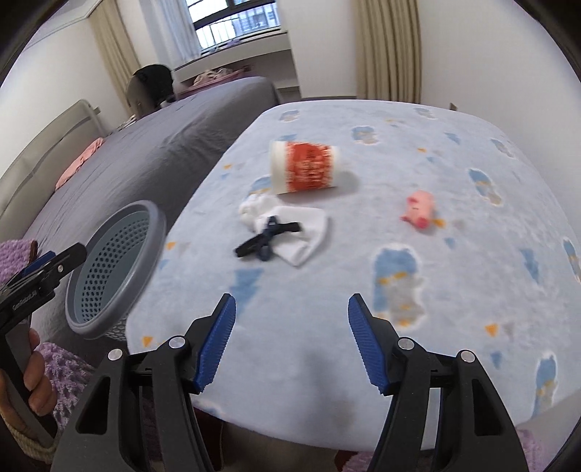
<question>In terms of distance from the camera, does the tipped cup seen at 305,167 exceed the point at 161,108?
(A) No
(B) Yes</question>
<answer>(A) No</answer>
<question>What's nearer the camera in this picture, the point at 288,74 or the tabletop seen at 453,290?
(A) the tabletop seen at 453,290
(B) the point at 288,74</question>
<answer>(A) the tabletop seen at 453,290</answer>
<question>I need to know which of the point at 243,214 and the point at 190,367 is farther from the camera.
(A) the point at 243,214
(B) the point at 190,367</question>
<answer>(A) the point at 243,214</answer>
<question>If I'm looking through this camera, how far away is the point at 283,240?
(A) 1327 mm
(B) 406 mm
(C) 734 mm
(D) 225 mm</question>
<answer>(D) 225 mm</answer>
<question>What's the camera depth reading for the point at 330,76?
(A) 979 mm
(B) 1485 mm</question>
<answer>(B) 1485 mm</answer>
<question>Give me the range from the camera to the point at 181,162.
(A) 342 mm
(B) 560 mm</question>
<answer>(B) 560 mm</answer>
